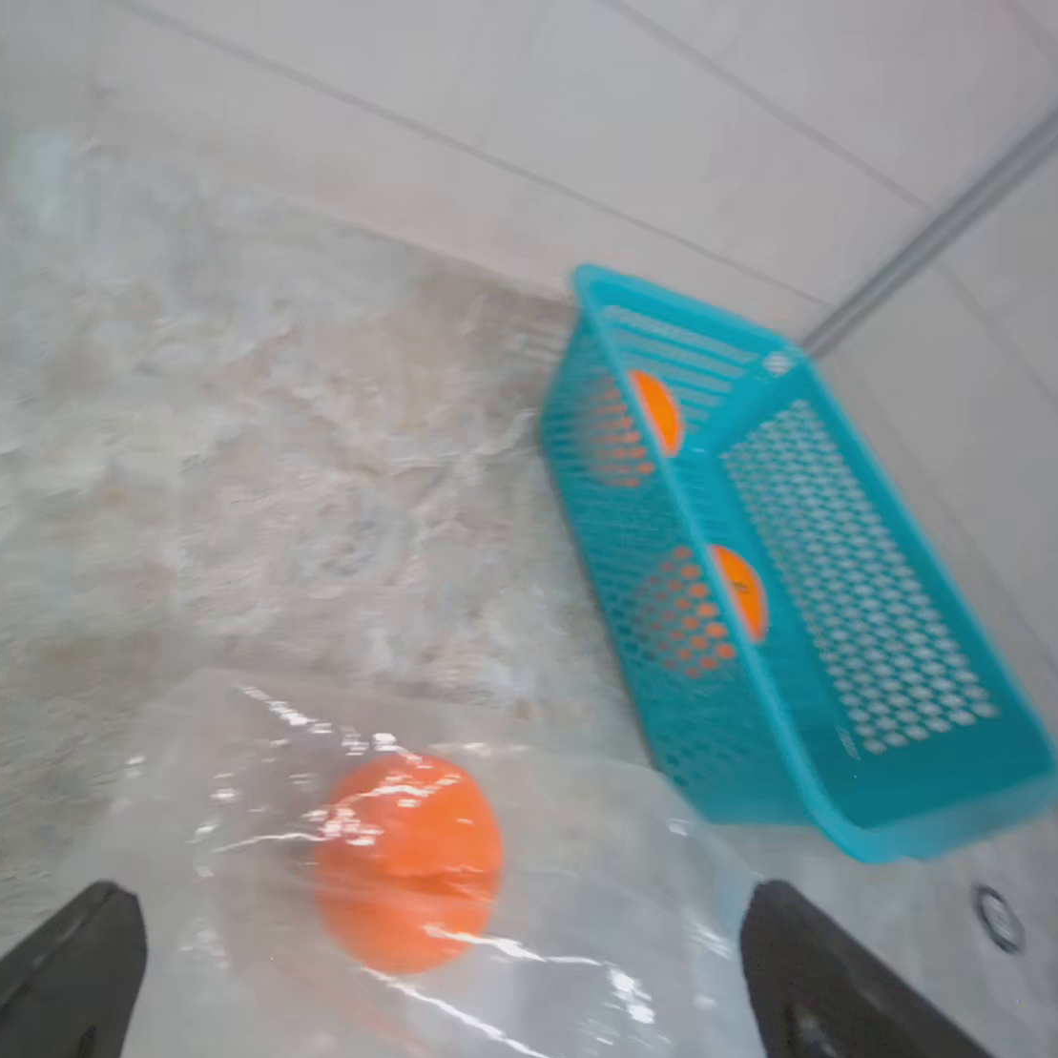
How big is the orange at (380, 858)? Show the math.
Actual size ≈ 7.3 cm
Endpoints: (316, 847), (499, 881)
Size in the image = √((499 - 316)² + (881 - 847)²) = 186 px
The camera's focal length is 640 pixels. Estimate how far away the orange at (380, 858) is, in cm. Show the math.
Distance from the camera = focal length × actual size / size in the image = 640 × 7.3 / 186 = 25.1 cm
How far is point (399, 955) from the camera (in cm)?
23.7
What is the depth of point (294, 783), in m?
0.271
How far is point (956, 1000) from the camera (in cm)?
38.9
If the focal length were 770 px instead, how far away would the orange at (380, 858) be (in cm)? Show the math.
Distance from the camera = focal length × actual size / size in the image = 770 × 7.3 / 186 = 30.2 cm
